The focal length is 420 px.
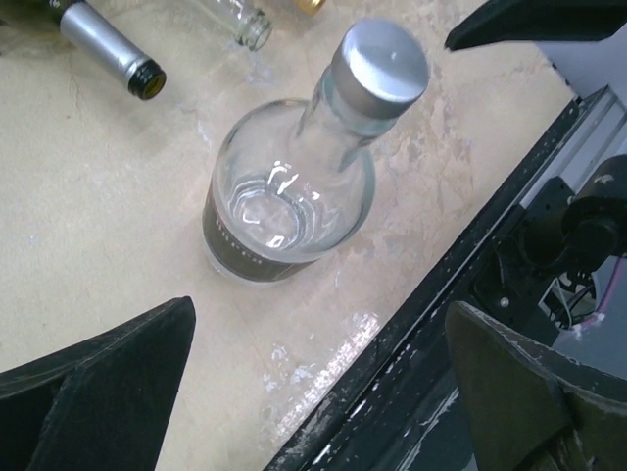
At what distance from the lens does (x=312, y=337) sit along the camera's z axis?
35.8 cm

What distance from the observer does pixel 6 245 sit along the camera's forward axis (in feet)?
1.001

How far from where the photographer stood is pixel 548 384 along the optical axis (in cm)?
7.5

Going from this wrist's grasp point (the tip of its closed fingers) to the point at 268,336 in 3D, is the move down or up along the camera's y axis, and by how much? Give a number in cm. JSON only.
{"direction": "down", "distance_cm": 5.7}

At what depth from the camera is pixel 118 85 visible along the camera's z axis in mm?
356

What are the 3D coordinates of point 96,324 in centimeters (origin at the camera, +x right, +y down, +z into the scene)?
(-15.5, 6.4, 31.1)

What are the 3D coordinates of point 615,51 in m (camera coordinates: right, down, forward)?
(0.400, -0.243, 0.530)

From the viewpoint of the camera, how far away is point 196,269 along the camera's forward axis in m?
0.341

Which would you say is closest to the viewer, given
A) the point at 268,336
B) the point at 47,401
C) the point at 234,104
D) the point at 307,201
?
the point at 47,401

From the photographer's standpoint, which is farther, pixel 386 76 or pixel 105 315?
pixel 105 315

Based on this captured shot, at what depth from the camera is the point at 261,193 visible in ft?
0.721

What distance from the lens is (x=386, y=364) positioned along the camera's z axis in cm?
37.2

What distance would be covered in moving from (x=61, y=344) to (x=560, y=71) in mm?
652

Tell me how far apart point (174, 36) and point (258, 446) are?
13.88 inches

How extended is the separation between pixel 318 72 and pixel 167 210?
8.01 inches

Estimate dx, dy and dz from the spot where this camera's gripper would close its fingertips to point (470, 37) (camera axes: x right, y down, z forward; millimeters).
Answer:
(69, -115, 40)

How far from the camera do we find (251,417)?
328 millimetres

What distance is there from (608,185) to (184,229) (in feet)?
1.148

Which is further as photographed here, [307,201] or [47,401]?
[307,201]

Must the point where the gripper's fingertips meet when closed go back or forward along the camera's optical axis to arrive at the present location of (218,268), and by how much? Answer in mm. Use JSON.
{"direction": "forward", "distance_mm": 186}

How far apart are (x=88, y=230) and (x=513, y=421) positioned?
0.319 metres

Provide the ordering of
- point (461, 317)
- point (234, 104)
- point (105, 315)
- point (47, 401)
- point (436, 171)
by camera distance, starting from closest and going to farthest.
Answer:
point (47, 401), point (461, 317), point (105, 315), point (234, 104), point (436, 171)

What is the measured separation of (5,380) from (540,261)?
0.440 m

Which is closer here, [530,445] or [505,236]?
[530,445]

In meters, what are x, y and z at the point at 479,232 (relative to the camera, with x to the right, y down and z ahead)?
(0.178, -0.004, 0.443)

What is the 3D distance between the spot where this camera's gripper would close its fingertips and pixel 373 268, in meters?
0.249

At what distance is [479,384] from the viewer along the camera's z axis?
0.361 ft
